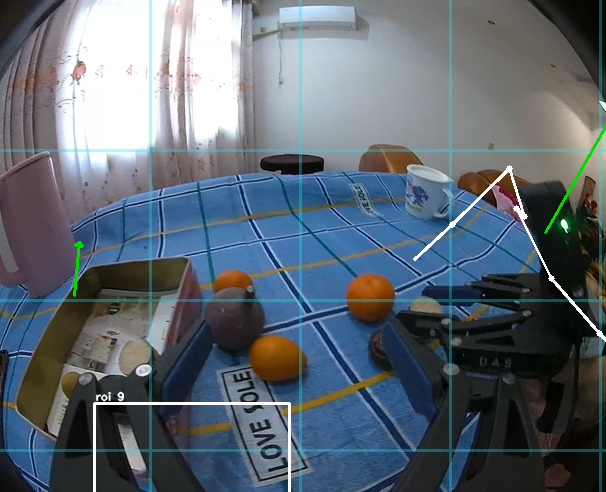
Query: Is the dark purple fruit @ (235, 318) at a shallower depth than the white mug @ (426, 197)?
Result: yes
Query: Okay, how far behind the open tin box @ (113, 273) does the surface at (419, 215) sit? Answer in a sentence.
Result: The surface at (419, 215) sits deeper in the scene than the open tin box @ (113, 273), by 22.8 centimetres.
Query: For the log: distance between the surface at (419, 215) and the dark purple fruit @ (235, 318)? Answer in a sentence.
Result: distance from the surface at (419, 215) to the dark purple fruit @ (235, 318) is roughly 43.2 centimetres
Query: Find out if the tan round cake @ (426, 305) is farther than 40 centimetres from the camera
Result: no
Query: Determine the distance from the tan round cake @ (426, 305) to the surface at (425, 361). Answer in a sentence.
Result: The Euclidean distance from the tan round cake @ (426, 305) to the surface at (425, 361) measures 13.0 centimetres.
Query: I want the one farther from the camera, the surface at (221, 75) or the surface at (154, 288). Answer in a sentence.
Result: Measured from the camera, the farther of the surface at (221, 75) and the surface at (154, 288) is the surface at (221, 75).
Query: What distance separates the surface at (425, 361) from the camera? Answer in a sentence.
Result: The scene depth at the surface at (425, 361) is 7.3 centimetres.
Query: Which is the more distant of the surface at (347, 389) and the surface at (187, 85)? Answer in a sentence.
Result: Between the surface at (347, 389) and the surface at (187, 85), the one lying at greater depth is the surface at (187, 85).
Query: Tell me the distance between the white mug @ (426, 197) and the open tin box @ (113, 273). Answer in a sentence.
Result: The distance from the white mug @ (426, 197) to the open tin box @ (113, 273) is 53.2 centimetres.
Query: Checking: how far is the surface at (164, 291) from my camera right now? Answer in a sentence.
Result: The depth of the surface at (164, 291) is 23.1 centimetres.
